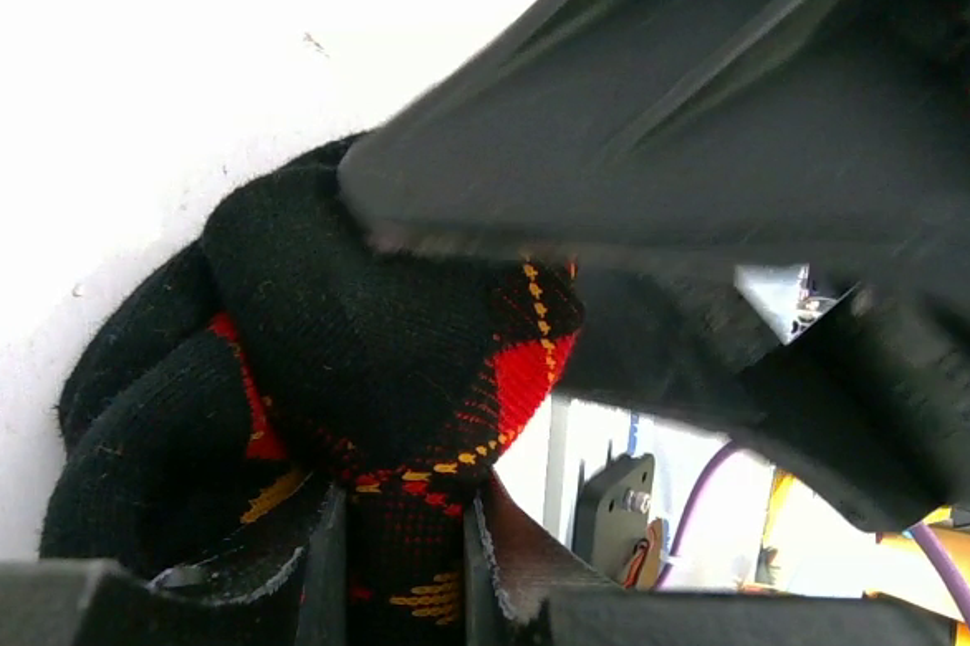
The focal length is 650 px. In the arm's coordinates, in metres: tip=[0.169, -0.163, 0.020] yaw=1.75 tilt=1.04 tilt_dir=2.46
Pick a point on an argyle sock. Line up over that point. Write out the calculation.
Argyle sock: at (285, 353)
Spot straight below the gripper: (361, 442)
Error right in the picture ≈ -0.043 m
Error up in the picture ≈ 0.035 m
Picture right, in the arm's axes = (cos(yaw), sin(yaw)) = (cos(1.75), sin(1.75)) = (-0.178, 0.984)
Picture up, in the arm's axes = (-sin(yaw), cos(yaw)) = (-0.984, -0.178)
Move = error right × picture right + error up × picture up = -0.043 × (-0.178, 0.984) + 0.035 × (-0.984, -0.178) = (-0.027, -0.049) m
New position = tip + move = (0.169, -0.163) + (-0.027, -0.049) = (0.142, -0.212) m
Distance to move = √((-0.027)² + (-0.049)²) = 0.056 m
Lined up already (within 0.02 m)? 0.056 ≥ 0.02, so no
